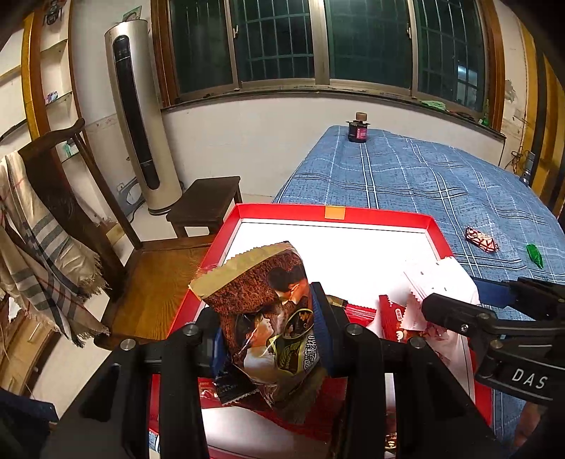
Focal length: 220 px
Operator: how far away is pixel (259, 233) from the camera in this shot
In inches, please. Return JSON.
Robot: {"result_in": 10.4}
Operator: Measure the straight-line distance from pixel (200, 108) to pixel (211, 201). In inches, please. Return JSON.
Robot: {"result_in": 41.6}
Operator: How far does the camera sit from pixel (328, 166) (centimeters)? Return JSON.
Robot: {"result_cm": 41.7}
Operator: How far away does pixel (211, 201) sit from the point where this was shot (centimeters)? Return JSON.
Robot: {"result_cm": 91.5}
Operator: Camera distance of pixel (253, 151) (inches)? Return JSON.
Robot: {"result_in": 62.4}
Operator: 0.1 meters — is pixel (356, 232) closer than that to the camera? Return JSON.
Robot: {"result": false}
